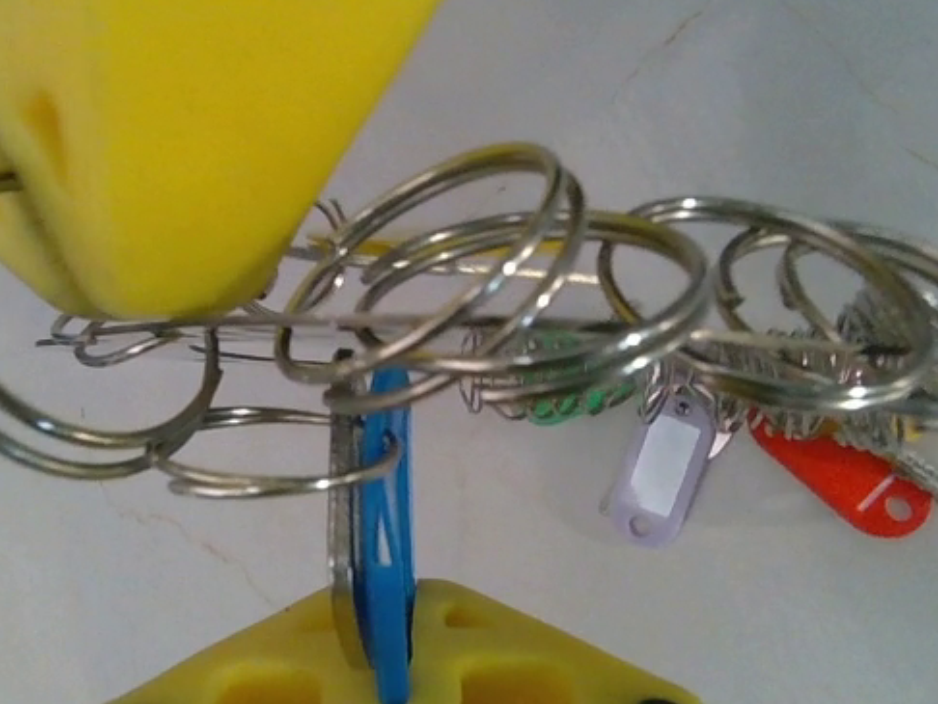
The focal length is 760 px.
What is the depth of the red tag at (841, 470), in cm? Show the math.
Real size ≈ 1.5 cm
Opposite edges: (822, 498), (856, 449)
Size in the image = sqrt((856 - 822)^2 + (498 - 449)^2) = 60 px
Distance = focal length * real size / size in the image = 760 * 1.5 / 60 = 19.0 cm
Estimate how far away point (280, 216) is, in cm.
5.9
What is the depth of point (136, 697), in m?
0.07
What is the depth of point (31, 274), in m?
0.06
